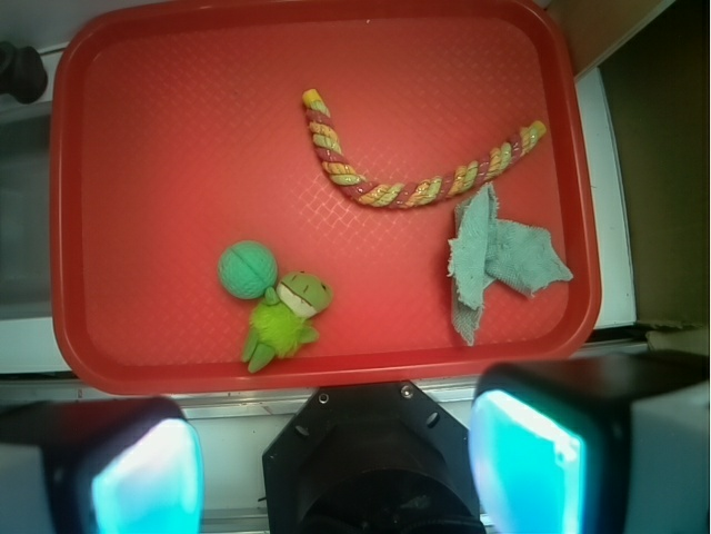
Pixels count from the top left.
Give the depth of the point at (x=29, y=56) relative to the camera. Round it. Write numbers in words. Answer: twenty-six centimetres
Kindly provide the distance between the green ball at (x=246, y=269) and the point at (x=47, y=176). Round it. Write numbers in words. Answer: nineteen centimetres
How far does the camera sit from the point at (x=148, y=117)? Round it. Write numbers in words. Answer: twenty-seven centimetres
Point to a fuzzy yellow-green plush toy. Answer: (x=284, y=320)
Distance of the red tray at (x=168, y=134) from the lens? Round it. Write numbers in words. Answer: twenty-seven centimetres
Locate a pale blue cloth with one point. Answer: (x=493, y=259)
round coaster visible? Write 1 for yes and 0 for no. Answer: 0
